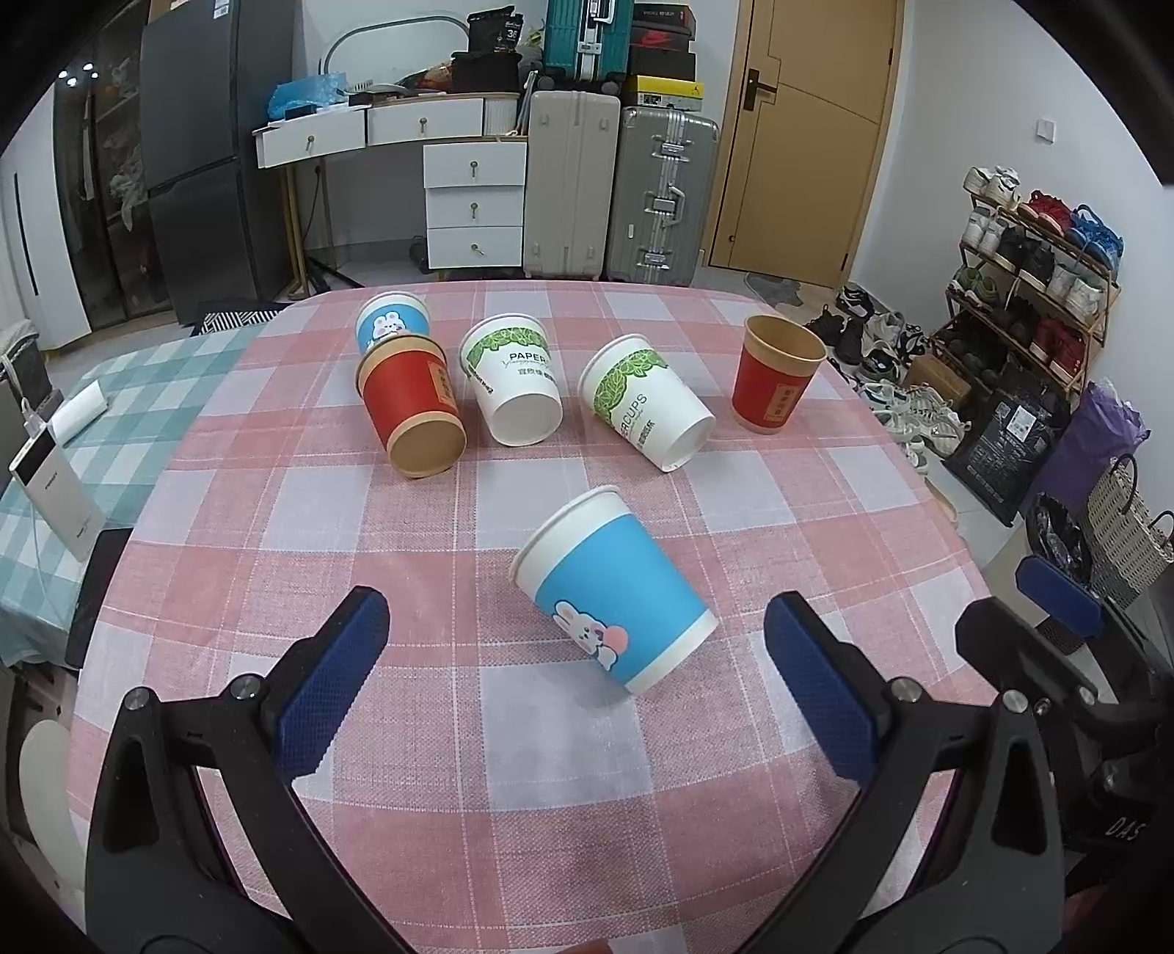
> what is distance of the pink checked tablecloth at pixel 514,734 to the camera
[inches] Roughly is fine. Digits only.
7
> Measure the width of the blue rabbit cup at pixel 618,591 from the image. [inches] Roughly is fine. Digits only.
2
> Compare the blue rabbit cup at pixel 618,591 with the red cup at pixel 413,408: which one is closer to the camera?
blue rabbit cup
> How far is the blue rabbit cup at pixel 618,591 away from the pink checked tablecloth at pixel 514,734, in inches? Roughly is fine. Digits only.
4
